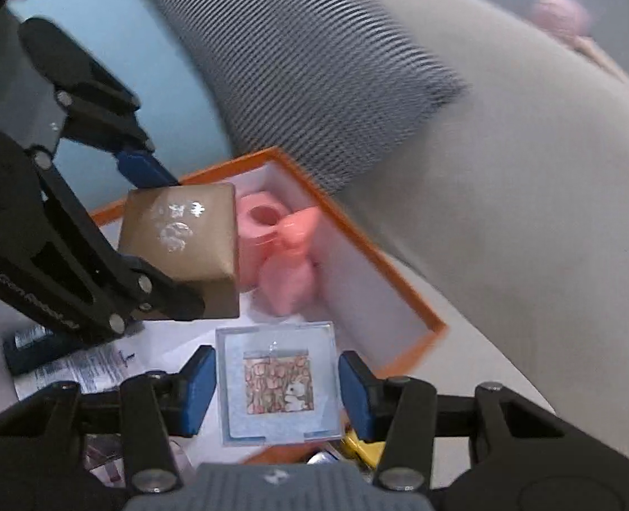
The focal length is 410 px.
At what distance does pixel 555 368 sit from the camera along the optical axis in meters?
0.439

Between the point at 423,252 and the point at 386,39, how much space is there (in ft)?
0.855

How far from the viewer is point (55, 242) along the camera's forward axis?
0.108 meters

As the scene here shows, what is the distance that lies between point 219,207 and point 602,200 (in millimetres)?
365

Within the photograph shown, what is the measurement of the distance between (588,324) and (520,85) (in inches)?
10.72

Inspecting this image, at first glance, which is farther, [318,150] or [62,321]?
[318,150]

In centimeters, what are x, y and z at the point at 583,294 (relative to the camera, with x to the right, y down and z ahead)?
(30.3, 4.3, 40.0)

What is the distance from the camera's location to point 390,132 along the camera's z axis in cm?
45.0

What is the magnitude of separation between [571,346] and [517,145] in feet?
0.788

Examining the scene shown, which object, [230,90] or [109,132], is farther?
[230,90]

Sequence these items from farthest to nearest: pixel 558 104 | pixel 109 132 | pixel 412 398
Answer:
pixel 558 104 > pixel 109 132 > pixel 412 398

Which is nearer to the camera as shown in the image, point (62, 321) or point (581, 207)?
point (62, 321)

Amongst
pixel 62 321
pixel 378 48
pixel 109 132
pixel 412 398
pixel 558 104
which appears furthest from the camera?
pixel 378 48

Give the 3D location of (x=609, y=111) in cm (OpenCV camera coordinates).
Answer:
(26.7, -12.8, 29.2)

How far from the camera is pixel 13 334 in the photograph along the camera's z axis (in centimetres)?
27.1

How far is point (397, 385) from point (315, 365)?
0.042 meters

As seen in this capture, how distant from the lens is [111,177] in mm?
405

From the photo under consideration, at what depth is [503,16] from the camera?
1.112ft

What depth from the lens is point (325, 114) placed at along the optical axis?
18.22 inches

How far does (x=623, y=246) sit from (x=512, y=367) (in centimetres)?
18.4

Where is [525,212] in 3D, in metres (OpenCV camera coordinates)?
(0.231, -0.046, 0.415)

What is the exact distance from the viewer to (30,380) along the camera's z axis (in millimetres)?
259

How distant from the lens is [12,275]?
0.314 ft
